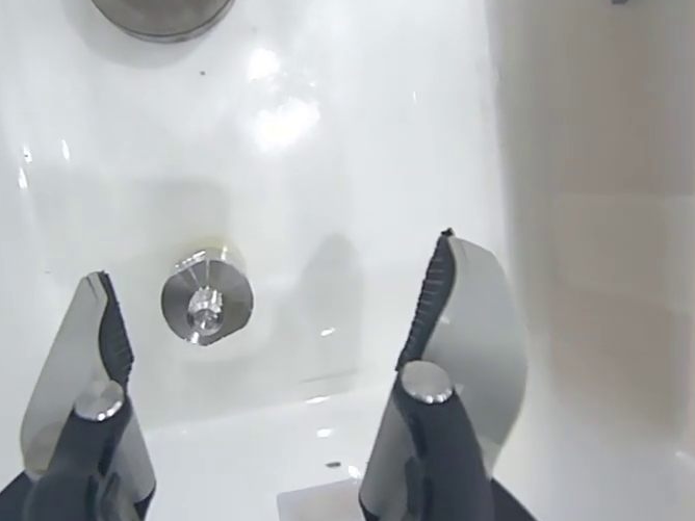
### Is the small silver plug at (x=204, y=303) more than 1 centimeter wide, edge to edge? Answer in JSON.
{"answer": true}

